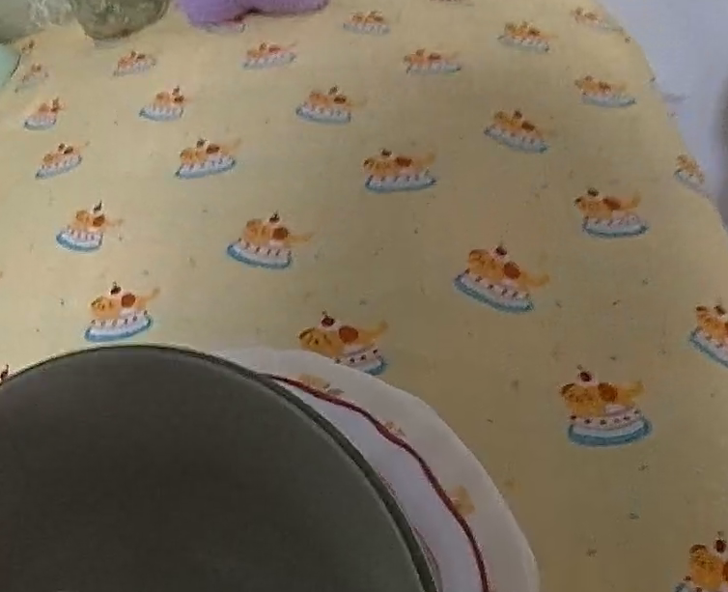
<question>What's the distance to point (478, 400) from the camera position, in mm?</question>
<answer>239 millimetres</answer>
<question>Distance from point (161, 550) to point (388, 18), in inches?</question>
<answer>16.6 inches</answer>
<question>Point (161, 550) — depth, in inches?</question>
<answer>4.7 inches</answer>
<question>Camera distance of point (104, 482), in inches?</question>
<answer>4.5 inches</answer>
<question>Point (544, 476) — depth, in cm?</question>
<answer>21.7 centimetres</answer>
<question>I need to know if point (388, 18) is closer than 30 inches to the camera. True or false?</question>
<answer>true</answer>
